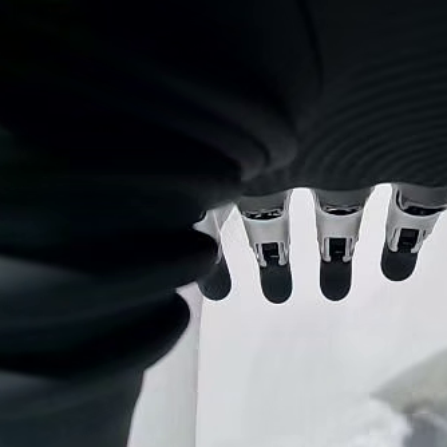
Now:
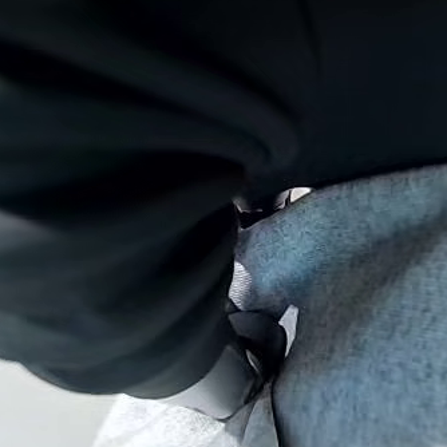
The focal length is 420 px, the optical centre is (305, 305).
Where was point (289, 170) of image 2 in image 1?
on the gripper
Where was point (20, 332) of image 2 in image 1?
on the gripper
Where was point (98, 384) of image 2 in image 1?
on the gripper
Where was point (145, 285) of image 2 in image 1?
on the gripper
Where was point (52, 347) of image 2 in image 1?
on the gripper
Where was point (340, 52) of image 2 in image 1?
on the gripper
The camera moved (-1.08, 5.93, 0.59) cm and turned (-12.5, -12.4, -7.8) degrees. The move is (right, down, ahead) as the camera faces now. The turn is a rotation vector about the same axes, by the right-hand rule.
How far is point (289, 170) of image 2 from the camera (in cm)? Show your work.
Match in image 1: it moves with the camera, so can't triangulate
Depth by eye ≈ 7.7 cm
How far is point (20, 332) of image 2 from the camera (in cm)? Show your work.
Match in image 1: it moves with the camera, so can't triangulate
Depth by eye ≈ 5.7 cm
